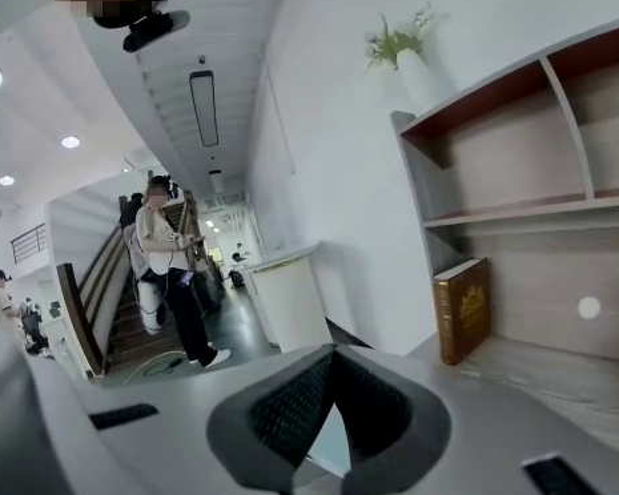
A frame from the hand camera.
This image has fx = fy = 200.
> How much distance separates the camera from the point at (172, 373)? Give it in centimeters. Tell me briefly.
About 165.3 centimetres.
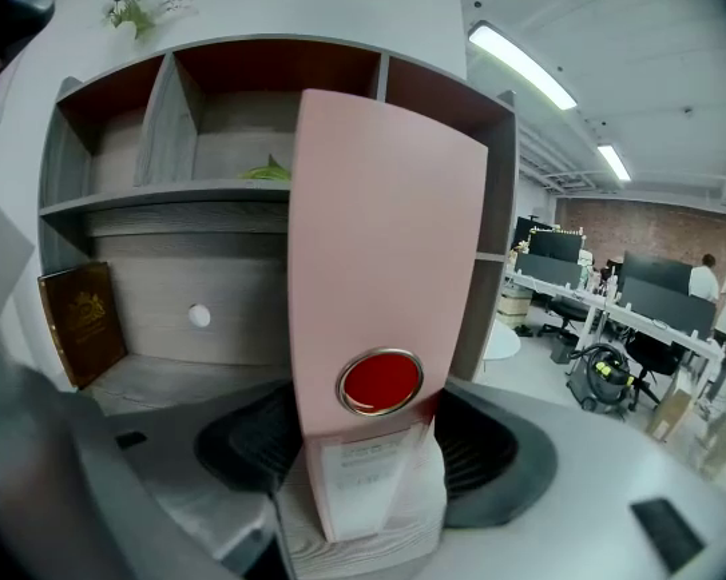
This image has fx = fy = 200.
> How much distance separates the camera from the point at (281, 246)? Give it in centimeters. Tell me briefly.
About 33.6 centimetres.
